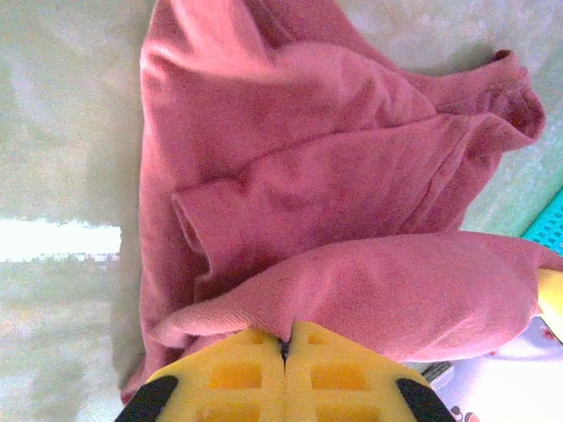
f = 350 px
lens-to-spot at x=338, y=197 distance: 184 millimetres
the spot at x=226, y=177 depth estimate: 142 millimetres
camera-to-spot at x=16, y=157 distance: 103 millimetres
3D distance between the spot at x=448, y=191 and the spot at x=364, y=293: 158 millimetres
